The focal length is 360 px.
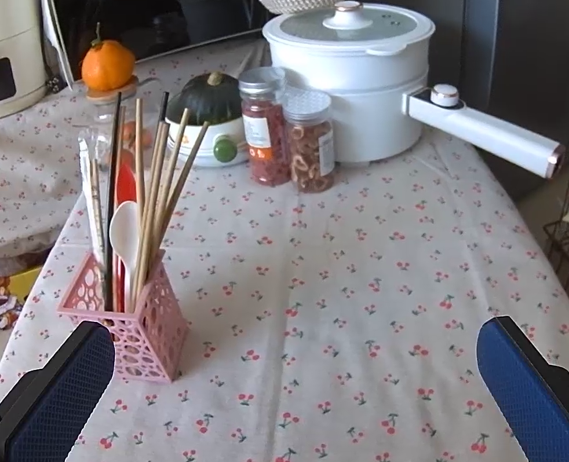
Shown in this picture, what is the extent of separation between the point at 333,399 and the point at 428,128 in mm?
474

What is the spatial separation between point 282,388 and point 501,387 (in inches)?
11.15

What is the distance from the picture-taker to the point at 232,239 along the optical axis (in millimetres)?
506

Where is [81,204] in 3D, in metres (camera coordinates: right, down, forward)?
(-0.299, -0.034, 0.580)

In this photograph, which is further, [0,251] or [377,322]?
[0,251]

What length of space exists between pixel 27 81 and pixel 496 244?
80.0 centimetres

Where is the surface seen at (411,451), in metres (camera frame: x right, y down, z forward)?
(0.096, 0.175, 0.293)

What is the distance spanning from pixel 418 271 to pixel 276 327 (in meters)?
0.161

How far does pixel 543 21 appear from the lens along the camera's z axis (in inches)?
25.33

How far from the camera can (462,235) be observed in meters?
0.471

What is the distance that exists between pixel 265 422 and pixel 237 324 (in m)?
0.111

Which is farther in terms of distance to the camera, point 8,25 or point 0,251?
point 0,251

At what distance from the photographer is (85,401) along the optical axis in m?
0.093

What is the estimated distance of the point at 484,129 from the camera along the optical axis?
452mm

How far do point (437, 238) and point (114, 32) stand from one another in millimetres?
598

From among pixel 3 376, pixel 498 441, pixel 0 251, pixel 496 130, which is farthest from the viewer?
pixel 0 251

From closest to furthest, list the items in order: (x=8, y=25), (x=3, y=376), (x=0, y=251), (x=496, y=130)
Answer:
(x=3, y=376) < (x=496, y=130) < (x=8, y=25) < (x=0, y=251)

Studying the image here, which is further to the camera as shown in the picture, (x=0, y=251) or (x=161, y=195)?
(x=0, y=251)

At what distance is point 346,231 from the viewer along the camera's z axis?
50.1 cm

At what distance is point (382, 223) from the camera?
1.653ft

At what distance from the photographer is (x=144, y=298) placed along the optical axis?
0.313m

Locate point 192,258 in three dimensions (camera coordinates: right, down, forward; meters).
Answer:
(-0.106, 0.033, 0.487)

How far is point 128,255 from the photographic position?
0.344 m
